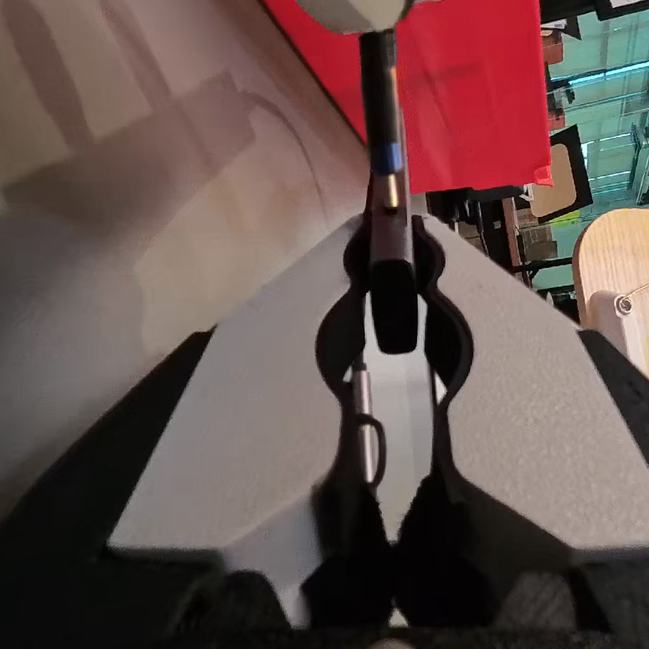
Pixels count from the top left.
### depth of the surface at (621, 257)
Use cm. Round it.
37 cm.

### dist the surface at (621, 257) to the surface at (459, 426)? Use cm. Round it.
35 cm.

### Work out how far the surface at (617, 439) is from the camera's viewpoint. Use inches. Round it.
3 in.

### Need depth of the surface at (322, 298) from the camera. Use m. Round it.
0.10 m.

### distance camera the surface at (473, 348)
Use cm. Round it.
9 cm.

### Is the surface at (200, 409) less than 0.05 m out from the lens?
No.

